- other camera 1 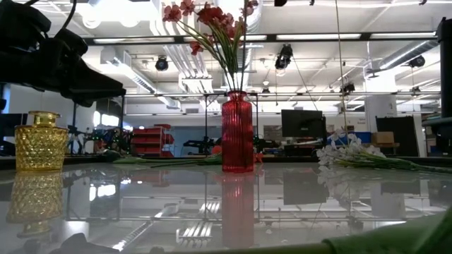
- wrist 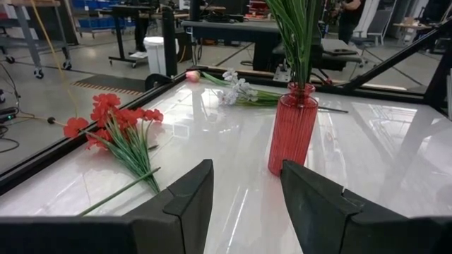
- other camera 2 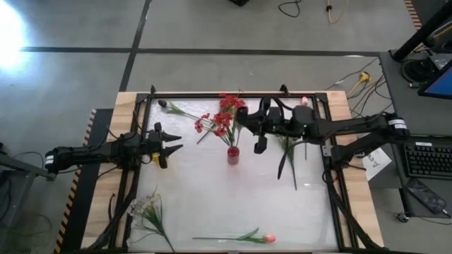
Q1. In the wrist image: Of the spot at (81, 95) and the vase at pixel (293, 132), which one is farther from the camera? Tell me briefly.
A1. The spot at (81, 95) is farther.

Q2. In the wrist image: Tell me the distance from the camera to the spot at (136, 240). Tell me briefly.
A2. The spot at (136, 240) sits about 3.6 centimetres away.

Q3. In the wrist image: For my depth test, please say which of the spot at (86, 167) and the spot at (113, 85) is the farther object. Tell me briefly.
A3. The spot at (113, 85) is more distant.

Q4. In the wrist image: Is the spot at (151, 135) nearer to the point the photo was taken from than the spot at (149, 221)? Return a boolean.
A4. False

